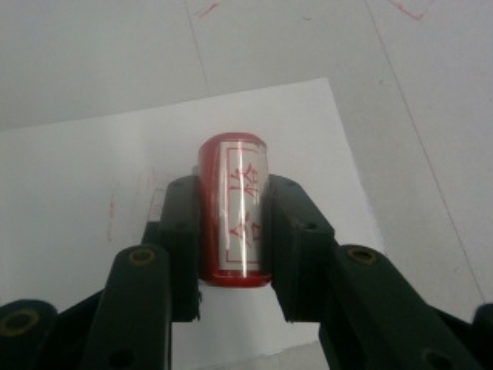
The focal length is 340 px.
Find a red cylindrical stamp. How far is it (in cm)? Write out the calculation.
Position in the image: (234, 259)
Opposite edges: (233, 133), (235, 285)
Size in pixels = sqrt((235 - 233)^2 + (285 - 133)^2) = 152 px
True size ≈ 4.3 cm
Depth = focal length * true size / size in pixels = 340 * 4.3 / 152 = 9.6 cm
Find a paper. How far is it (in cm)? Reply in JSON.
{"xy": [80, 173], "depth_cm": 13.7}
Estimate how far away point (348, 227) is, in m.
0.14
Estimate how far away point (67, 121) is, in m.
0.14
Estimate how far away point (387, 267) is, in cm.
6.7
